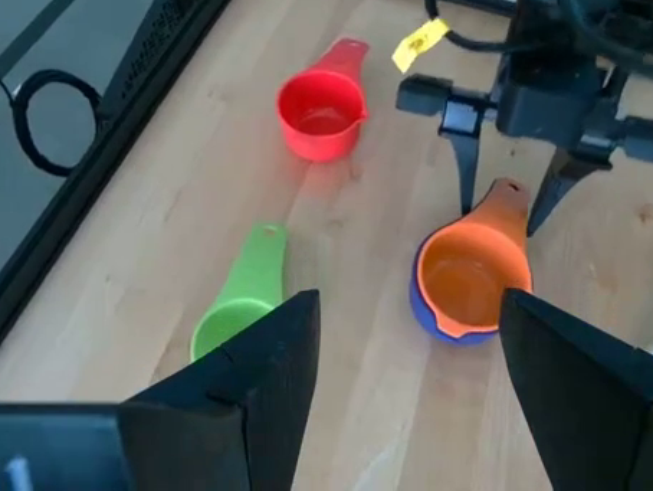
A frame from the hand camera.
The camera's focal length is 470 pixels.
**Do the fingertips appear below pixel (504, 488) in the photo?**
no

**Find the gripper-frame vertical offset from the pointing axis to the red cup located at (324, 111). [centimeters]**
up by 1.7

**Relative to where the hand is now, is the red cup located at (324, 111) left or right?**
left

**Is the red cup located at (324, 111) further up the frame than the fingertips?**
yes

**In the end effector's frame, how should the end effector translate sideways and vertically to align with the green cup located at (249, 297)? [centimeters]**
left by 9.7; down by 9.8

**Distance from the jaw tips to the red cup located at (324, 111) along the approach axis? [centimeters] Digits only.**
34.9

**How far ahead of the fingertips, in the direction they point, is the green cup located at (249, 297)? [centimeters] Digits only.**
20.0

